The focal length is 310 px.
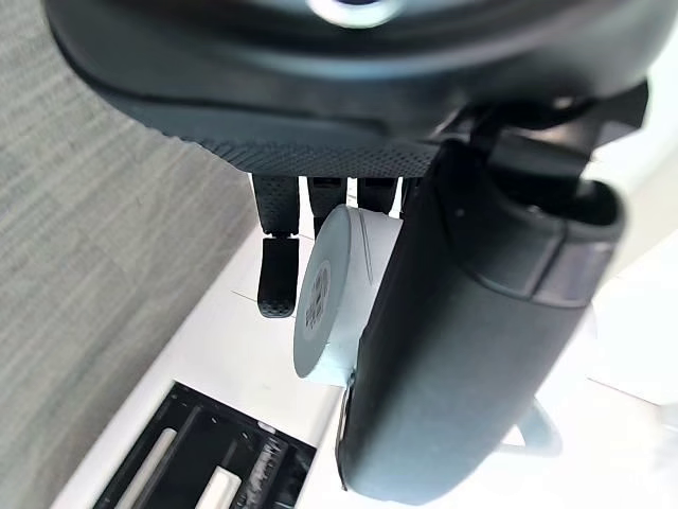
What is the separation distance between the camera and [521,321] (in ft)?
0.14

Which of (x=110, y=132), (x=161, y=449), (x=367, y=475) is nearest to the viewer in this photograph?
(x=367, y=475)

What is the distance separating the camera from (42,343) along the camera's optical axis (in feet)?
2.64

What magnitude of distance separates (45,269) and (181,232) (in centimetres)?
42.5

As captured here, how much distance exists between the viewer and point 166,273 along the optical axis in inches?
44.57

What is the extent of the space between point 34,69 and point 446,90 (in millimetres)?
922

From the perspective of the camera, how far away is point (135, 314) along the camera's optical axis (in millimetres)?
1067

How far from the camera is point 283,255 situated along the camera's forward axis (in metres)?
0.14

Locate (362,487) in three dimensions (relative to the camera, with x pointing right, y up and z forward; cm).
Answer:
(0.2, -4.4, 6.5)

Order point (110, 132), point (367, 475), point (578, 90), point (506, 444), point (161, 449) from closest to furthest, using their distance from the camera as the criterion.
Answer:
point (578, 90)
point (367, 475)
point (506, 444)
point (110, 132)
point (161, 449)

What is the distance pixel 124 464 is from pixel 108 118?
3.550ft

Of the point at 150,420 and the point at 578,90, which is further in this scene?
the point at 150,420

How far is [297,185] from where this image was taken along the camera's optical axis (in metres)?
0.12

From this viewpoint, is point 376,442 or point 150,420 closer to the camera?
point 376,442

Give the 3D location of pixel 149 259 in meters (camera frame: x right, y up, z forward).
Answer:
(-0.673, 0.037, 1.041)

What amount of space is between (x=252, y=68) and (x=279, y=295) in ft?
0.34

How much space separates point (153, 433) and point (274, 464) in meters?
0.45

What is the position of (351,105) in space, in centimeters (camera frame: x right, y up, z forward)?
(0.0, 2.4, 4.6)

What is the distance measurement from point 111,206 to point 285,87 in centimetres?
105.0

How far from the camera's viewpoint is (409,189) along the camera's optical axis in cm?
11.1

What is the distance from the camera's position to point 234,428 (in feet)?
3.70

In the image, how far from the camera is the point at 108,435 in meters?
1.10

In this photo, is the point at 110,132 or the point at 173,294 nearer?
the point at 110,132
